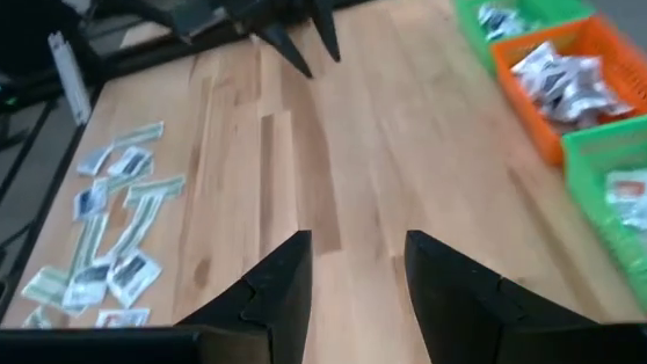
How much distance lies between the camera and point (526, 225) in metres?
0.34

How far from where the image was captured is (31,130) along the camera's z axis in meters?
2.44

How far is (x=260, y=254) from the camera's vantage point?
39.4 centimetres

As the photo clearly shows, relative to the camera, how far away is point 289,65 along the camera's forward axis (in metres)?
0.59

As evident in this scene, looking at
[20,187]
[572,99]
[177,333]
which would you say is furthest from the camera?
[20,187]

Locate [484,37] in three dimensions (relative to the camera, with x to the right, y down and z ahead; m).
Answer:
(0.184, -0.165, 0.425)

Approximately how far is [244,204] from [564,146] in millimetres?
329

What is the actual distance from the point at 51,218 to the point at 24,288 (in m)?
0.11

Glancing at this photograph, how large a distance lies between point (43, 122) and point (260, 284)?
3039 millimetres

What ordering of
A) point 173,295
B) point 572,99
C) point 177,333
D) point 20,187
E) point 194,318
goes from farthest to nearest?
1. point 20,187
2. point 173,295
3. point 572,99
4. point 194,318
5. point 177,333

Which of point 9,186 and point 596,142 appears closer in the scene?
point 596,142

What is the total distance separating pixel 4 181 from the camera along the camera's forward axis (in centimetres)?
217.6

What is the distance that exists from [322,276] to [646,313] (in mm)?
255

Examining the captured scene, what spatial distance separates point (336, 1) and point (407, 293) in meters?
0.52

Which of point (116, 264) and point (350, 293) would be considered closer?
point (350, 293)

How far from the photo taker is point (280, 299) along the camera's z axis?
0.216 ft

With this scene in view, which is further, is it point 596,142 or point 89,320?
point 89,320

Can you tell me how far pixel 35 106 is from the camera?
0.75 metres

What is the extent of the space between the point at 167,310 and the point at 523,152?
0.40 meters

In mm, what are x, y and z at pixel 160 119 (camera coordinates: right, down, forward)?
(-254, -97, 586)

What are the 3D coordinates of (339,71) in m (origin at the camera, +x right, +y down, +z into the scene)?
(0.023, -0.160, 0.543)

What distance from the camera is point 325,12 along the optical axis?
310mm

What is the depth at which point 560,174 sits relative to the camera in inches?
14.07
